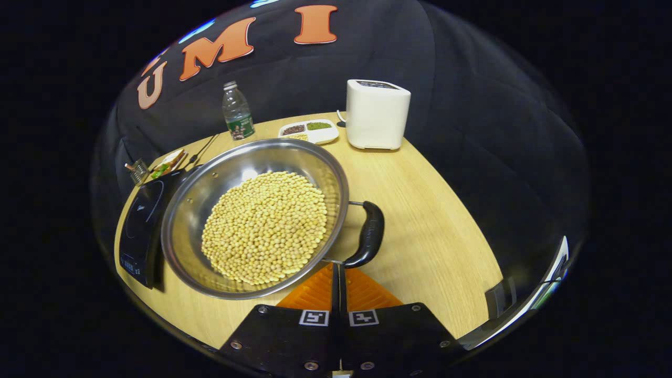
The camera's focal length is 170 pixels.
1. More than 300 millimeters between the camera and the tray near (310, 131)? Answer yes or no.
yes
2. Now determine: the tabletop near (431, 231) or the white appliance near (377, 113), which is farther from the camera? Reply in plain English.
The white appliance, by depth.
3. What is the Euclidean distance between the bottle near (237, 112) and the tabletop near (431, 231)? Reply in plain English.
They're about 439 millimeters apart.
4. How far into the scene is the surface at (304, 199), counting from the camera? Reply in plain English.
The camera is 231 millimeters from the surface at (304, 199).
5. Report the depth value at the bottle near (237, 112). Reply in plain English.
Depth: 275 millimeters.
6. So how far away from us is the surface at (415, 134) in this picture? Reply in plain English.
I'd estimate 717 millimeters.
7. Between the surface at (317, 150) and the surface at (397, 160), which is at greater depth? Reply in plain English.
Probably the surface at (397, 160).
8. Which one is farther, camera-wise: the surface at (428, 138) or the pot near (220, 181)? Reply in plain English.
The surface at (428, 138) is further.
